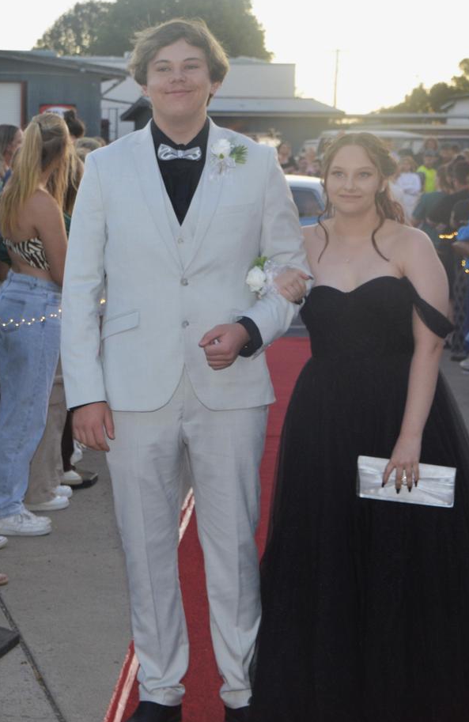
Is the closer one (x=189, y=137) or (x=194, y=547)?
(x=189, y=137)

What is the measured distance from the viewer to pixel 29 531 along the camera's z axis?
5.57m

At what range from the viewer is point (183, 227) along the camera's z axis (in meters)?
3.29

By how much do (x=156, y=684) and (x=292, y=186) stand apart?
9210mm

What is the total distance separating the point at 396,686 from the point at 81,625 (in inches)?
64.2

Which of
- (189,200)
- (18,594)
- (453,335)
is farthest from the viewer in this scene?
(453,335)

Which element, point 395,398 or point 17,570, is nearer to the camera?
point 395,398

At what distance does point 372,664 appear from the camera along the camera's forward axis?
132 inches

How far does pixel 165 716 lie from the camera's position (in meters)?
3.57

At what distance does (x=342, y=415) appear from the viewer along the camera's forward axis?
3.52m

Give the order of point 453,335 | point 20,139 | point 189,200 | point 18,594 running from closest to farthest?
point 189,200 → point 18,594 → point 20,139 → point 453,335

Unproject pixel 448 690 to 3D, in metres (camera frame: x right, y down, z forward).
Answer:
(0.67, 1.03, 3.36)

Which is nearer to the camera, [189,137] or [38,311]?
[189,137]

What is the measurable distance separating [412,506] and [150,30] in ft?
5.65

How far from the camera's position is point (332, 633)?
3372 mm

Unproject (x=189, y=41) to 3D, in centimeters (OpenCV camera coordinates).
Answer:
(-14, -98, 328)

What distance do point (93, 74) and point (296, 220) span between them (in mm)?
28921

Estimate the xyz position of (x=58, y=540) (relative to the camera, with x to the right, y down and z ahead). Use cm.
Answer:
(-91, 93, 556)

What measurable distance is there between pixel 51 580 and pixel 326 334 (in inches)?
84.8

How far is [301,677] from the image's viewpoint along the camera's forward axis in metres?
3.39

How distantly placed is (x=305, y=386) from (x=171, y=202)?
77 cm

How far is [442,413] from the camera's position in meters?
3.55

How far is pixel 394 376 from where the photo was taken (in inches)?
138
